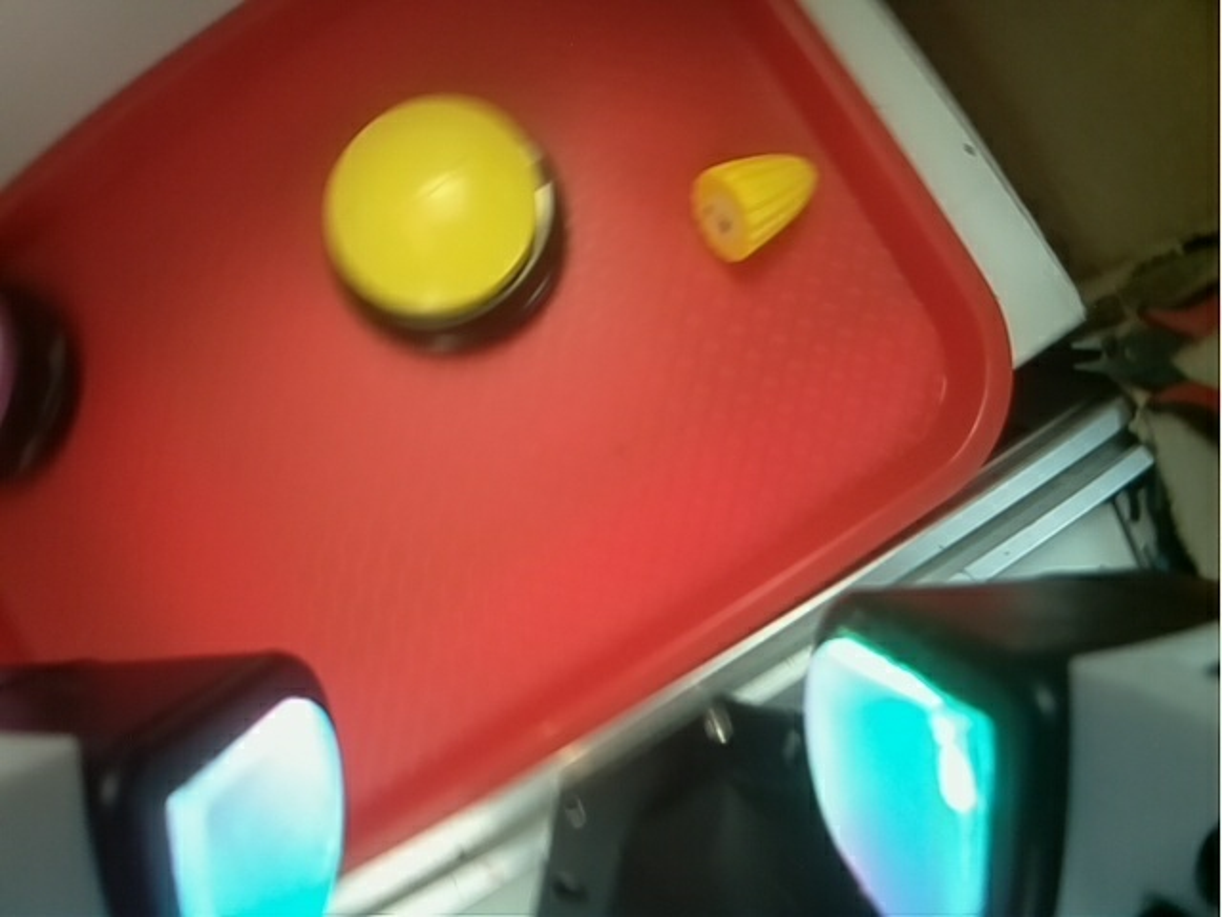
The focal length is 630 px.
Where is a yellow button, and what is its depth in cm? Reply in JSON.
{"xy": [430, 190], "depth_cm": 19.6}
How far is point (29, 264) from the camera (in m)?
0.237
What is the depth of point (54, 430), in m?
0.233
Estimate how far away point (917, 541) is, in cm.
23.1
